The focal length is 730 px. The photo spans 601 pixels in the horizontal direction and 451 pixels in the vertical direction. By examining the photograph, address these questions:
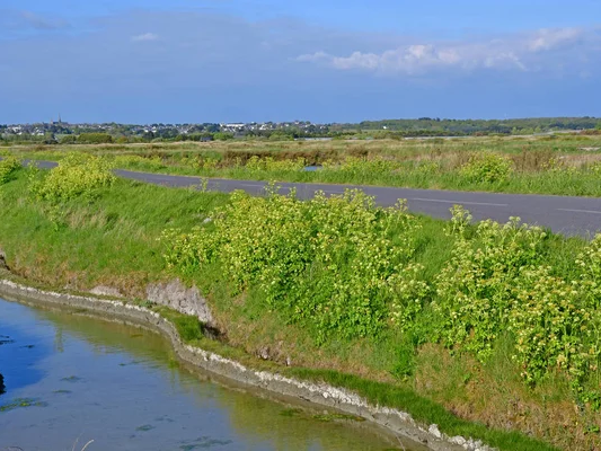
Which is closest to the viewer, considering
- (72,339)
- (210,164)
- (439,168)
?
(72,339)

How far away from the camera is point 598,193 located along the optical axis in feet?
74.4

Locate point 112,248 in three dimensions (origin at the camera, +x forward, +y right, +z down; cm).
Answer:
(2147, -552, 68)

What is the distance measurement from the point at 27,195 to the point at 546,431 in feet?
81.9

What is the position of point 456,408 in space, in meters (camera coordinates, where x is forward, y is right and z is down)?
(11.09, 2.34, 2.76)

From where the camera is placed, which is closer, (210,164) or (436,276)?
(436,276)

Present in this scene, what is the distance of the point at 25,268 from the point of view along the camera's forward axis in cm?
2320

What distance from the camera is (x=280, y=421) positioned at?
39.4 feet

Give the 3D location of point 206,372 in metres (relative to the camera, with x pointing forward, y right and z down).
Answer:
(14.38, -1.84, 2.89)

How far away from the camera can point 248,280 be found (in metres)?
15.8

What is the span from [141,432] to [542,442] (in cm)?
597

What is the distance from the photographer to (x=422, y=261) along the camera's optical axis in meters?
13.9

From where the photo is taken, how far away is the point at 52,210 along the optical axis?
84.4 ft

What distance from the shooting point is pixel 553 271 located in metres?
12.1

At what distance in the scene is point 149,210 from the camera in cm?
2318

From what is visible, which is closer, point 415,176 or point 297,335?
point 297,335

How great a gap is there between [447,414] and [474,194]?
14063 mm

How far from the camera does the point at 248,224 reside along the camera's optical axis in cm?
1696

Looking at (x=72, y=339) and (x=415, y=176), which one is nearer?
(x=72, y=339)

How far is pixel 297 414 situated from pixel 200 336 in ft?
12.8

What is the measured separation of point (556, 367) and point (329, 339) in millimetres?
4419

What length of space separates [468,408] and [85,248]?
47.6 ft

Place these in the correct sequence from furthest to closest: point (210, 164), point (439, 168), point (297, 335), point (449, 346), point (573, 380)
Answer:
point (210, 164) > point (439, 168) > point (297, 335) > point (449, 346) > point (573, 380)
